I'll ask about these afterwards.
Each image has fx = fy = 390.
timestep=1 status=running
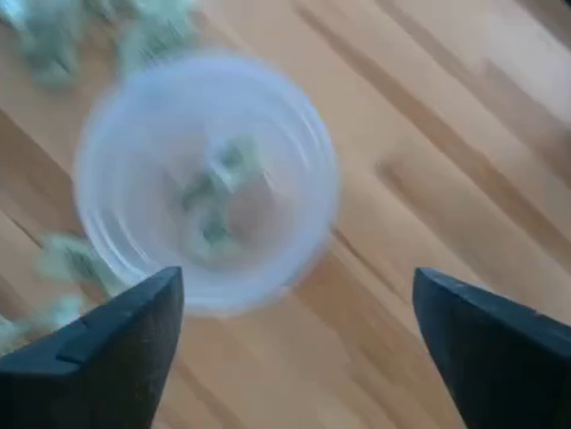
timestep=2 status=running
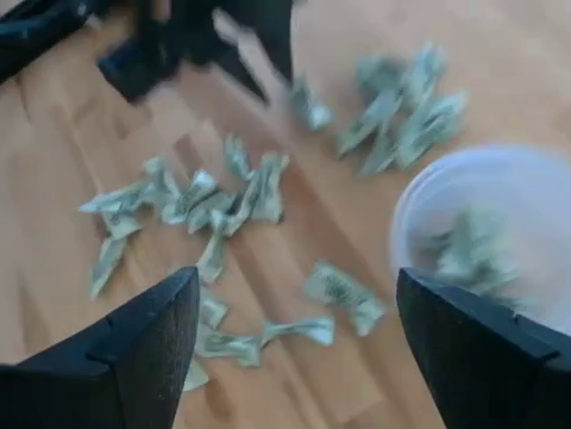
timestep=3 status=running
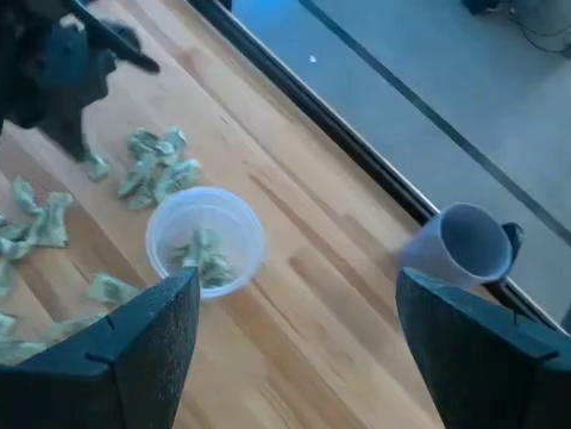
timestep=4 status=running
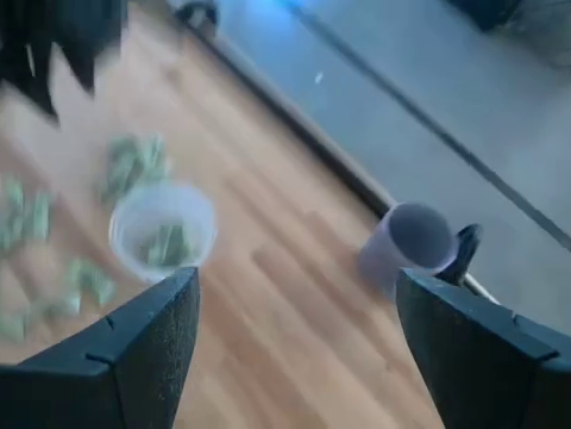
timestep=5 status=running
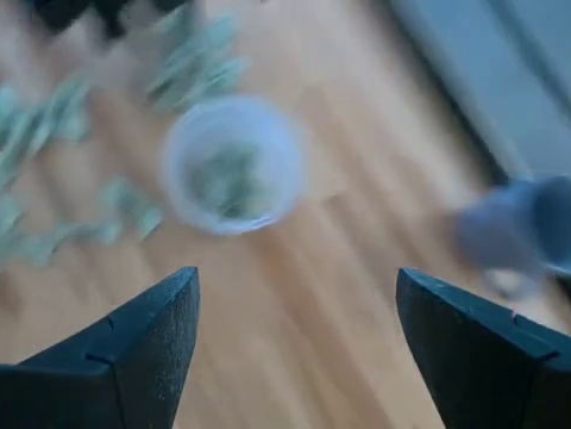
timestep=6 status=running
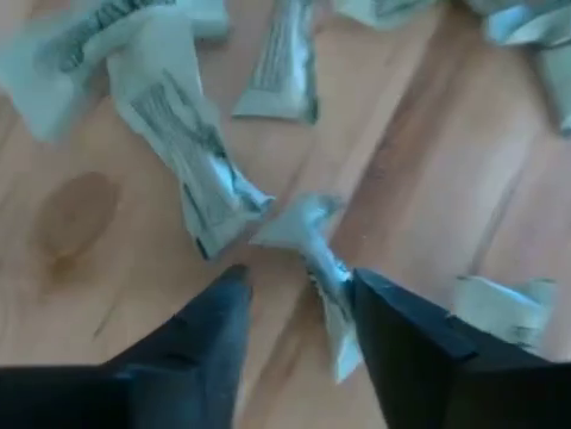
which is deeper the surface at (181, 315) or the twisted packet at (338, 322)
the twisted packet at (338, 322)

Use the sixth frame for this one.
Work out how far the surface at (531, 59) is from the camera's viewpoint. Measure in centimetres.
approx. 12 centimeters

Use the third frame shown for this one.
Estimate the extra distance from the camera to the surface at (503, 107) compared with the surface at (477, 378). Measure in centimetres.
approx. 203 centimeters

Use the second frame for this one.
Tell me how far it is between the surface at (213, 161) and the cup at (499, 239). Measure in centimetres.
approx. 24 centimeters

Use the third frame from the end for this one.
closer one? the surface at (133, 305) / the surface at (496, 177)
the surface at (133, 305)

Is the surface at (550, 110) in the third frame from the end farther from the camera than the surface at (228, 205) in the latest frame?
yes

